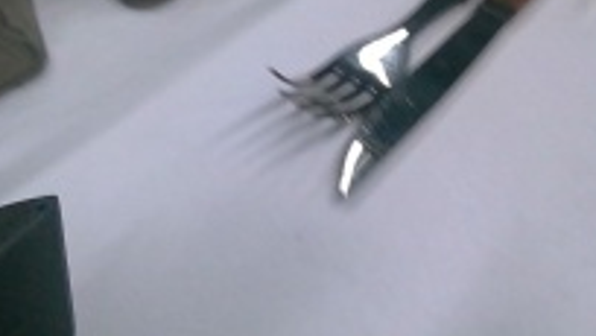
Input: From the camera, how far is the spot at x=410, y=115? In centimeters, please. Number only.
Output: 19.7
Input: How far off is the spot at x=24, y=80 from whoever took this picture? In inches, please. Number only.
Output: 7.8
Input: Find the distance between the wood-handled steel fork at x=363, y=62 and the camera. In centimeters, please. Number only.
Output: 21.2
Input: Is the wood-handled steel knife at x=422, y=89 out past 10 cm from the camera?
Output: Yep.
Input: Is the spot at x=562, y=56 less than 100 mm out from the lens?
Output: Nope.
